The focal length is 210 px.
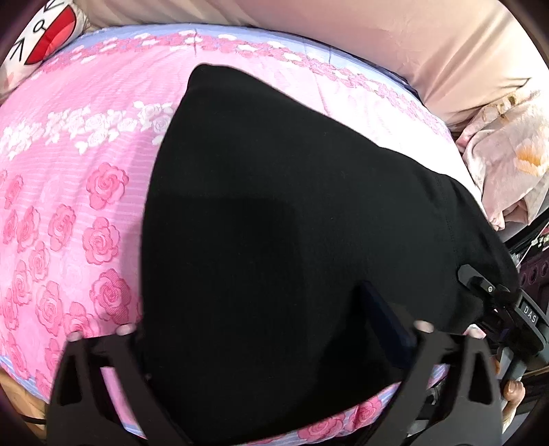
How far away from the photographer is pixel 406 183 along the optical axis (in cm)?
18.7

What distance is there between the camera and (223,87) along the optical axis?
0.537 ft

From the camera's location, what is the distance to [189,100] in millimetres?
151

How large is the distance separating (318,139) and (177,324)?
167mm

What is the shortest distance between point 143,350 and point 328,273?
0.10 m

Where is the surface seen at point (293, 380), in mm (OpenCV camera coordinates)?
(10, 79, 85)

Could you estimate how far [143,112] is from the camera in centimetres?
15.0

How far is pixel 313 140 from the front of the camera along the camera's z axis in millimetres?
163

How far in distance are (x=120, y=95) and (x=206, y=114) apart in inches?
4.86

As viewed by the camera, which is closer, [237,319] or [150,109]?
[237,319]

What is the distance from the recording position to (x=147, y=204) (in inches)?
4.33

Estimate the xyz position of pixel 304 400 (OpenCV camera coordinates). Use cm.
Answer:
(1.6, 9.2, 8.0)

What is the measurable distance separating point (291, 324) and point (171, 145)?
0.450 ft

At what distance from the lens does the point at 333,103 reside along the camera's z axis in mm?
253

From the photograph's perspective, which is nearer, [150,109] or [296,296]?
[296,296]

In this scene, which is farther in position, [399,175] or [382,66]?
[382,66]

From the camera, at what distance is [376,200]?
0.16m

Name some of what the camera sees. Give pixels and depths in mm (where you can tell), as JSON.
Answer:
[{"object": "black pants", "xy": [275, 220], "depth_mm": 122}, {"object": "pink rose-print bed cover", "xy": [69, 192]}, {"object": "floral quilt", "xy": [508, 161]}, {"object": "beige curtain", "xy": [412, 45]}]
